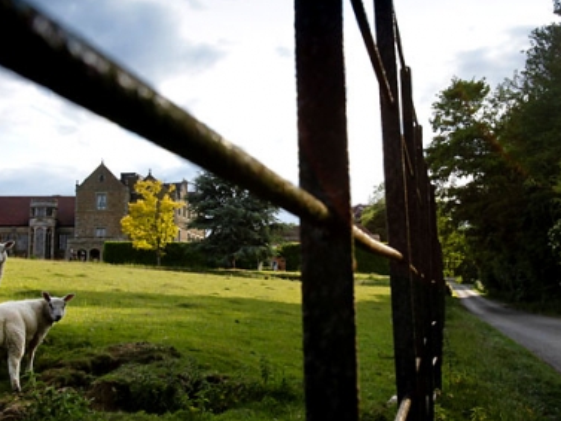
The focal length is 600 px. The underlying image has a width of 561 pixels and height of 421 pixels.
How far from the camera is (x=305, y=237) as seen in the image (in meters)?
1.16

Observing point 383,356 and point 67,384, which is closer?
point 67,384

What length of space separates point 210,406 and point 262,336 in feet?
15.2

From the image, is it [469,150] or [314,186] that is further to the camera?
[469,150]

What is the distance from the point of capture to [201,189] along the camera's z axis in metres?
44.7

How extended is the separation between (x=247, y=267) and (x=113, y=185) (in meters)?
22.5

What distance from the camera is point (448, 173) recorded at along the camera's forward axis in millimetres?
32663

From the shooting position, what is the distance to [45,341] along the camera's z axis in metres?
8.21

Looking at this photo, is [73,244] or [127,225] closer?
[127,225]

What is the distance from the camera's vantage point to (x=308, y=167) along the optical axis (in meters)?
1.23

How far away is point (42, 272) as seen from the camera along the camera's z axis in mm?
20326

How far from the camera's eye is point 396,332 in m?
2.30

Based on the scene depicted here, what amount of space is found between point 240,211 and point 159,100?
42083mm

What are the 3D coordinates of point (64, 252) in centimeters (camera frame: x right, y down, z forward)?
(-2357, 454, 6934)

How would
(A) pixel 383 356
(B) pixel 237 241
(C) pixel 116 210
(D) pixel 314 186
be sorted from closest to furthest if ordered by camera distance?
(D) pixel 314 186 → (A) pixel 383 356 → (B) pixel 237 241 → (C) pixel 116 210

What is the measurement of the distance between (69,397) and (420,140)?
3843mm

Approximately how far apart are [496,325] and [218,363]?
1376cm

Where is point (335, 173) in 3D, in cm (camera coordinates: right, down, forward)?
(11, -8, 121)

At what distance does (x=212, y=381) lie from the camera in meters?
6.99

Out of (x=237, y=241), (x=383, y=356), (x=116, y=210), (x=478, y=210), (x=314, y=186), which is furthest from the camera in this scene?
(x=116, y=210)

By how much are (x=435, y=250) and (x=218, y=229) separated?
37552mm

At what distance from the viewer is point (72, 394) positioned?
5.74m

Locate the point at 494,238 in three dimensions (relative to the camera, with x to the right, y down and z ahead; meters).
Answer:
(11.31, 1.48, 30.91)
